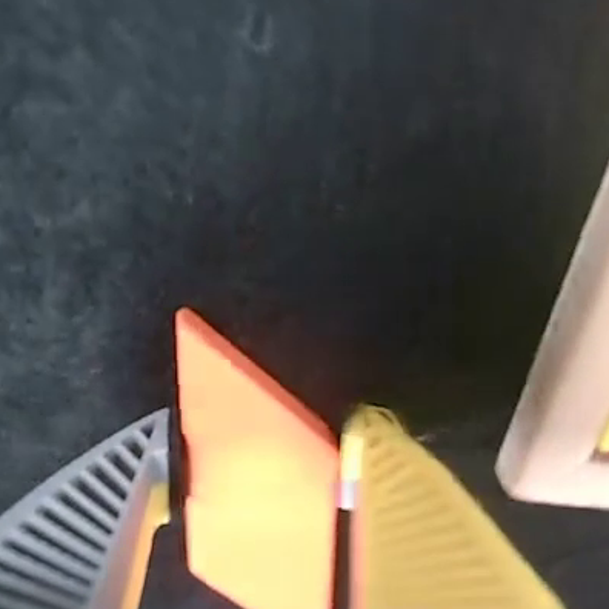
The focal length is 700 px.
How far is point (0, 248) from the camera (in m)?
0.101
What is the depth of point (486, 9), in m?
0.087
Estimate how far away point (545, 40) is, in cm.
8.9
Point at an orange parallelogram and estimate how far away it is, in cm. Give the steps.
Location: (263, 462)
Edges: (188, 487), (337, 478)
Size in the image = √((337 − 188)² + (487 − 478)²) = 149 px
Real size ≈ 2.4 cm
Distance from the camera = focal length × real size / size in the image = 700 × 2.4 / 149 = 11.3 cm
